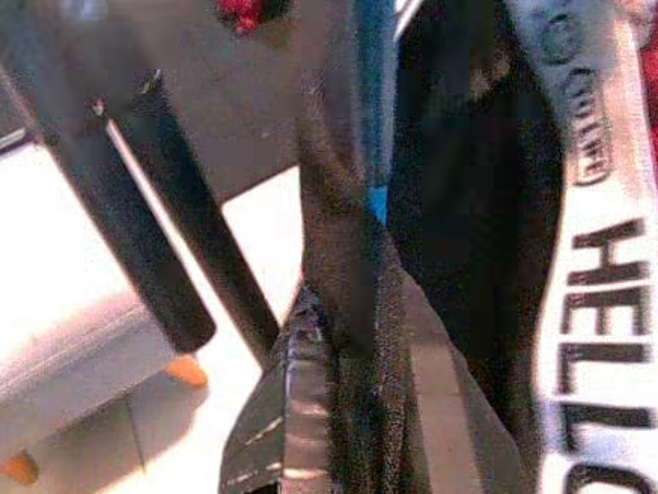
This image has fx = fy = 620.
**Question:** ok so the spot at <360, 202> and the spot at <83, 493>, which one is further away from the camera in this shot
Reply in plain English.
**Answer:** Looking at the spot at <360, 202> and the spot at <83, 493>, the one further back is the spot at <83, 493>.

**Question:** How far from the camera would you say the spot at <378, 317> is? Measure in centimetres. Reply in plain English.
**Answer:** The distance from the camera to the spot at <378, 317> is 7.6 cm.

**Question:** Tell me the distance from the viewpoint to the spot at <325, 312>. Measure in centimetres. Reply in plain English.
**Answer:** Seen from the camera, the spot at <325, 312> lies at a depth of 8.2 cm.

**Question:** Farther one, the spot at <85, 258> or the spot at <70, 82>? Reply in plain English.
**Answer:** Checking the spot at <85, 258> against the spot at <70, 82>, the farther from the camera turns out to be the spot at <85, 258>.

